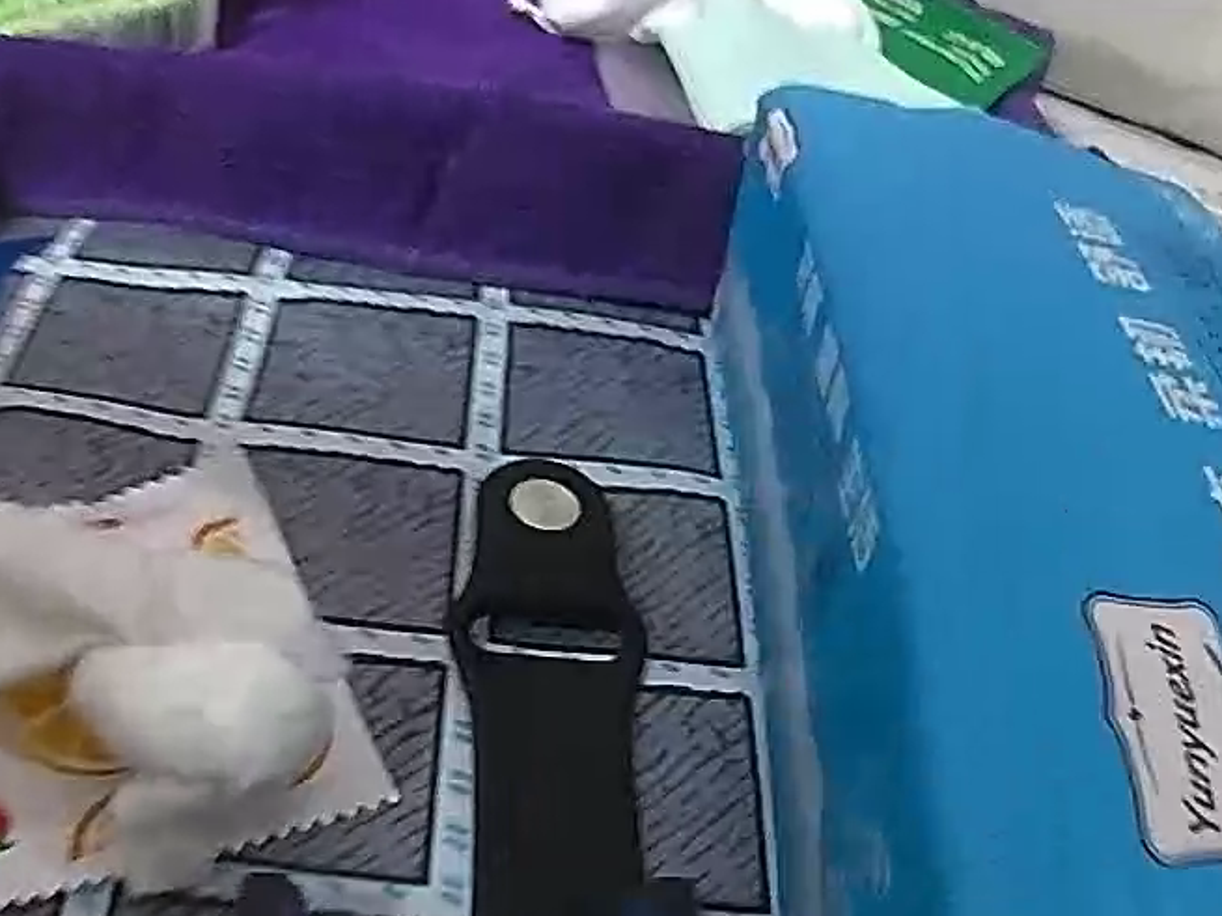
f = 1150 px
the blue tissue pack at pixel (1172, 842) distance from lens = 8 centimeters
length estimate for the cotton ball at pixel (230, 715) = 3 centimeters
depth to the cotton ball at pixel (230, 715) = 12 centimeters
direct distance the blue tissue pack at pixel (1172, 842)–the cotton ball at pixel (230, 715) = 9 centimeters
